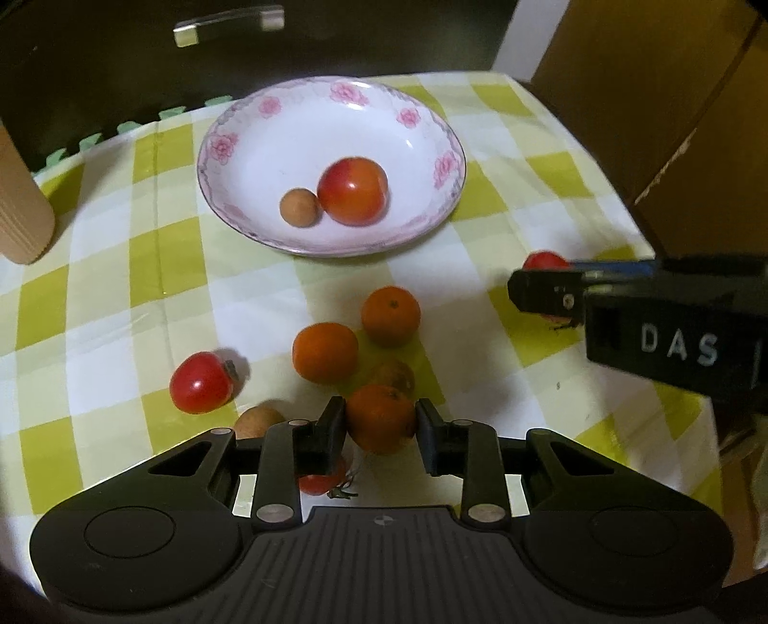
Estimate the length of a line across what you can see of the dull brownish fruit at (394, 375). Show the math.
Actual span ≈ 2.4 cm
Edge pixels: (371, 368), (415, 383)
Span in the image = √((415 − 371)² + (383 − 368)²) = 46 px
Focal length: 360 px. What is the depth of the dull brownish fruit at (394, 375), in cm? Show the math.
Distance = focal length × actual span ÷ span in the image = 360 × 2.4 ÷ 46 = 18.8 cm
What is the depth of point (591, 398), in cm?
21.6
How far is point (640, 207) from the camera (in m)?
0.590
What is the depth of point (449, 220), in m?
0.251
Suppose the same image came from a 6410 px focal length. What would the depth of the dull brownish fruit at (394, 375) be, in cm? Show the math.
Distance = focal length × actual span ÷ span in the image = 6410 × 2.4 ÷ 46 = 334.4 cm
